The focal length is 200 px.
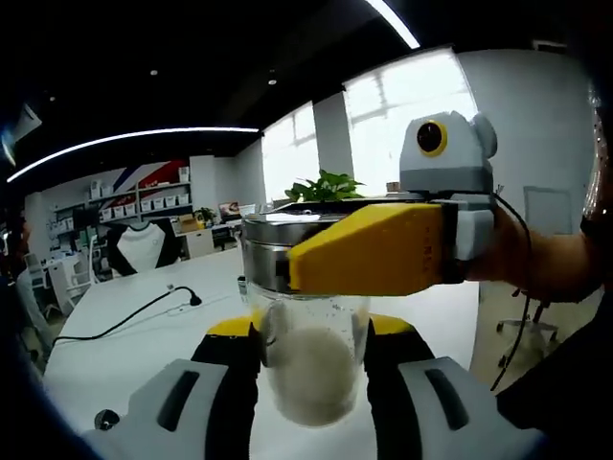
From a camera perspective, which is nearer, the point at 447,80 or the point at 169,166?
the point at 447,80

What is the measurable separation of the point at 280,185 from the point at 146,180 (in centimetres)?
343.7

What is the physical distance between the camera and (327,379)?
3.11 inches

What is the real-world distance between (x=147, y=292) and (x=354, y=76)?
10.387 feet

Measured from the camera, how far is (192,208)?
4.320 meters

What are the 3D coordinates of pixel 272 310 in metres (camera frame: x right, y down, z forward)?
(-0.016, 0.033, 0.076)

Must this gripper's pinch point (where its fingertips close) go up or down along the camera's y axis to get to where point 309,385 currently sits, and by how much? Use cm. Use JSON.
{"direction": "down", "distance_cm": 2.8}

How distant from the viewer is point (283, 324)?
0.076 metres

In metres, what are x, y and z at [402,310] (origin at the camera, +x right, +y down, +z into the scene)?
(0.184, 0.168, 0.359)

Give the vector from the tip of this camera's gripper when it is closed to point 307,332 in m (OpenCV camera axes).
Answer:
(0.001, -0.008, -0.050)

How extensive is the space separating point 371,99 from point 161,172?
484.9 cm

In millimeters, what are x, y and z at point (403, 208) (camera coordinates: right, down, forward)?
(25, -6, 51)

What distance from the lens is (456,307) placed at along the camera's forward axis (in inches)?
12.32

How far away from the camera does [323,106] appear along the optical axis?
2.753 metres

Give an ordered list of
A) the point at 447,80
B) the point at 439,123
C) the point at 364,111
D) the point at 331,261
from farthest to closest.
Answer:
1. the point at 364,111
2. the point at 447,80
3. the point at 439,123
4. the point at 331,261

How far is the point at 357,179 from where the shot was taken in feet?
8.725

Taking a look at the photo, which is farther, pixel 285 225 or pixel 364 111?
pixel 364 111

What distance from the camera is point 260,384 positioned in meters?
0.214

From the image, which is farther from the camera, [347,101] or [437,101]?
[347,101]

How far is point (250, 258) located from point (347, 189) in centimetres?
88.2

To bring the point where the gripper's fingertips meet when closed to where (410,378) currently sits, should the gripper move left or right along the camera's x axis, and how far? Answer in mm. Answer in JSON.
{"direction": "right", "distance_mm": 37}

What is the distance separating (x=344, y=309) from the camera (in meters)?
0.075

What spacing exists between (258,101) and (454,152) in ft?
12.615

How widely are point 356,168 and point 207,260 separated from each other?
2.280 meters

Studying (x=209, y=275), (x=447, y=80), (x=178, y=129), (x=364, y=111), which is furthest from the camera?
(x=178, y=129)

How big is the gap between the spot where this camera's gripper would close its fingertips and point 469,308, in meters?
0.377

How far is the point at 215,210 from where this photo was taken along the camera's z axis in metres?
4.753
